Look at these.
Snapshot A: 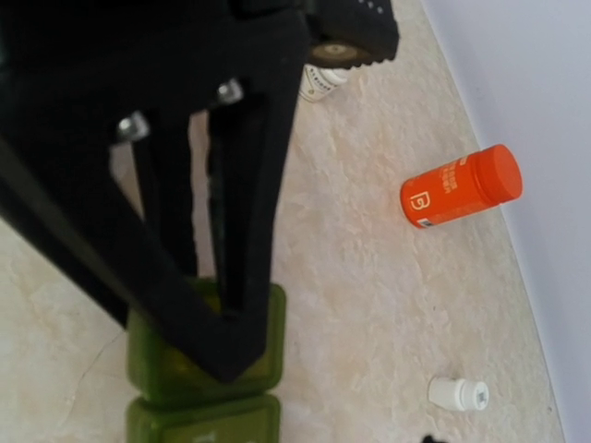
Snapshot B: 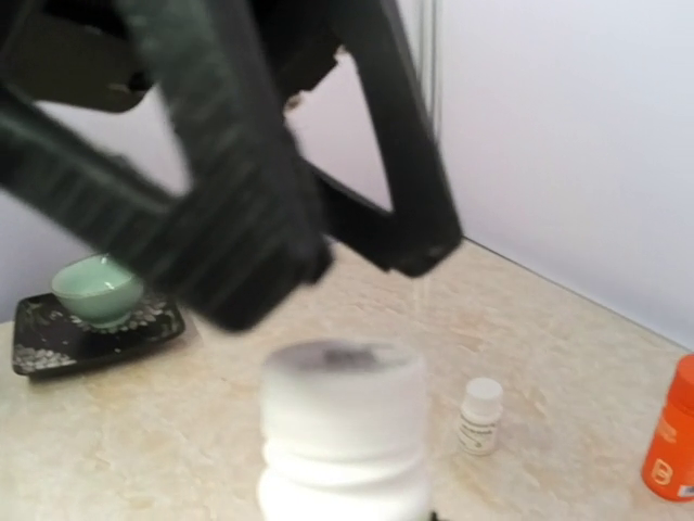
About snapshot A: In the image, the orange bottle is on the right.
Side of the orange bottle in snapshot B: right.
